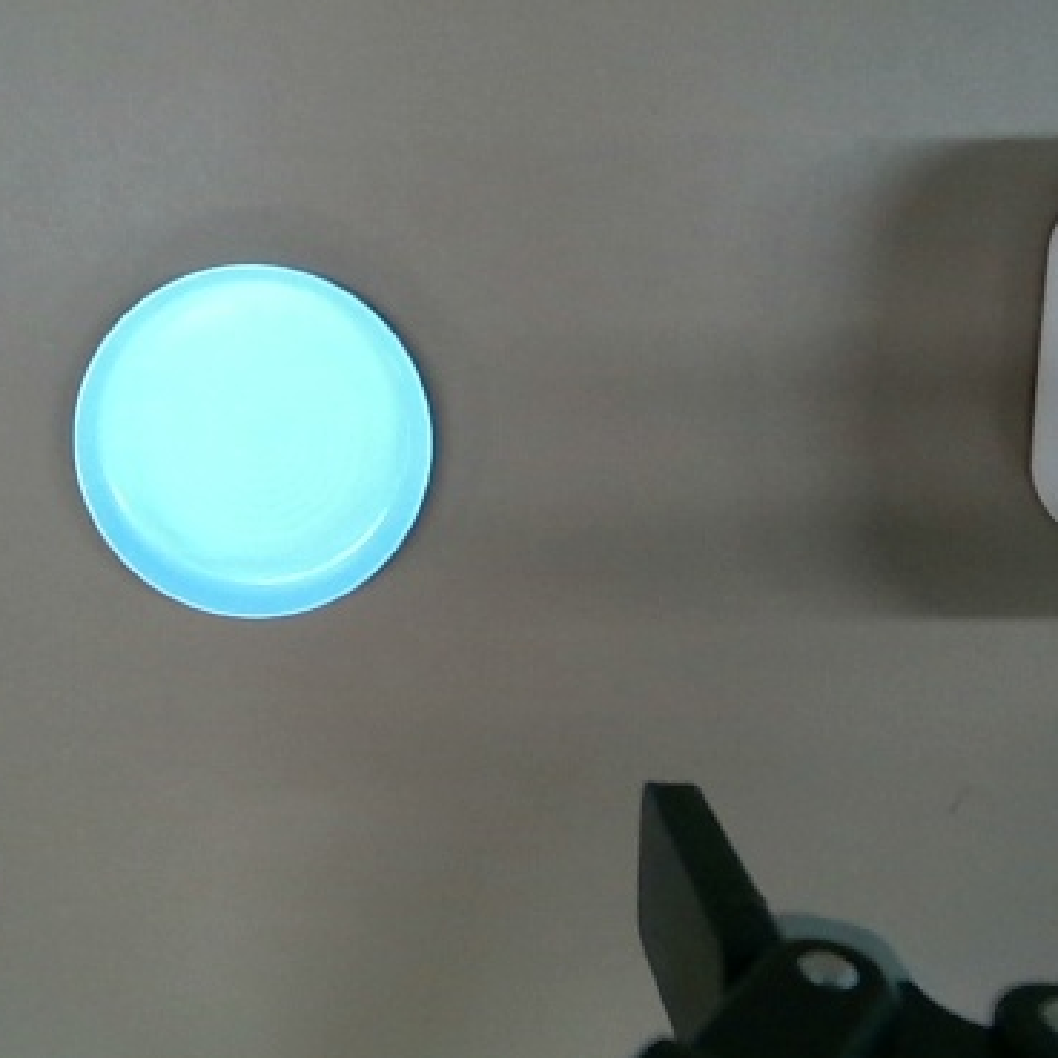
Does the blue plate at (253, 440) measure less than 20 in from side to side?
yep
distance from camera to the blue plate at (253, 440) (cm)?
58.8 cm from the camera.
